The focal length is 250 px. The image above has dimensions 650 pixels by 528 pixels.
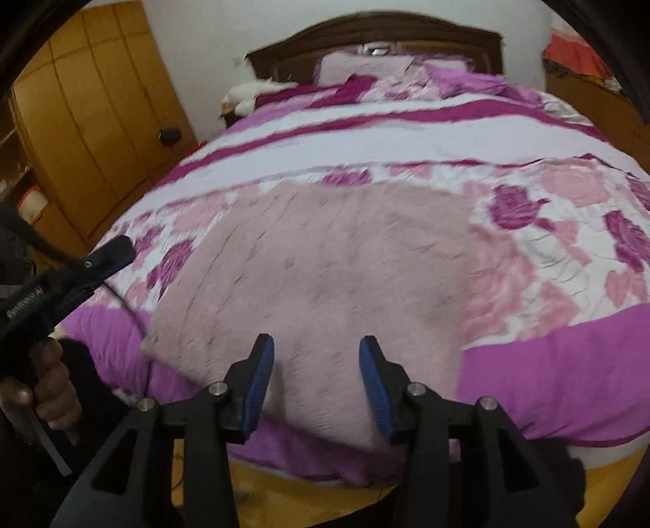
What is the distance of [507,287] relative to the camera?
0.495 ft

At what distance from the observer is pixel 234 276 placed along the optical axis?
19.6 centimetres

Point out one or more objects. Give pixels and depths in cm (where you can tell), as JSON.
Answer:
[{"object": "bed", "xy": [549, 366]}, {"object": "dusty-pink knitted garment", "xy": [325, 276], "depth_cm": 17.3}, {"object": "wooden headboard", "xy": [378, 36]}]

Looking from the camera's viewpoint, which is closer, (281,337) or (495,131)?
(281,337)

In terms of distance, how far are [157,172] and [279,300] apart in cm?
230.0

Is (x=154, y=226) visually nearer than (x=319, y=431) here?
No

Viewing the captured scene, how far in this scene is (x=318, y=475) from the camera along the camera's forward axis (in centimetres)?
13.9

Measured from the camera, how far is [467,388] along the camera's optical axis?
0.127 m

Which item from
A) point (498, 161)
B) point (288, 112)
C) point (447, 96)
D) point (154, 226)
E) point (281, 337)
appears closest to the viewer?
point (281, 337)

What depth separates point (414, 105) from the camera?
54.2 centimetres

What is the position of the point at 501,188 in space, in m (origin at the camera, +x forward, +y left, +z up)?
(0.216, -0.218, 0.104)

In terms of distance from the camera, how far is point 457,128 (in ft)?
1.162

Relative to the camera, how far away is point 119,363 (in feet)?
0.719

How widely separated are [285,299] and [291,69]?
204.2 cm

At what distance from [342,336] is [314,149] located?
0.400 metres

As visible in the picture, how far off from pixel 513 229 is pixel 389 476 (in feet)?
0.755

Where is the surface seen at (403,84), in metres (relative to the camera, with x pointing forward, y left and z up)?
(0.725, -0.353, 0.770)

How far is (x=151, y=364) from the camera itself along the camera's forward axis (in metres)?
0.198
